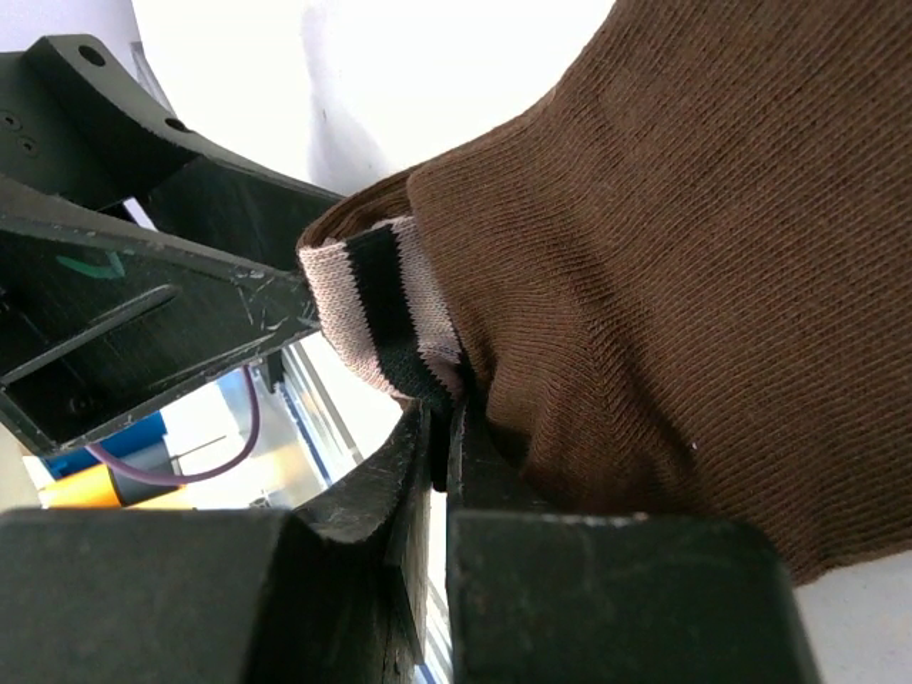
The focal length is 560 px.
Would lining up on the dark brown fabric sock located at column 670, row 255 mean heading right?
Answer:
yes
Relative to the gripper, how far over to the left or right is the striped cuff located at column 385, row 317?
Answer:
Roughly 1.4 cm to the left.
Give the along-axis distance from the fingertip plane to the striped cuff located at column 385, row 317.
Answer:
0.6 cm or so.
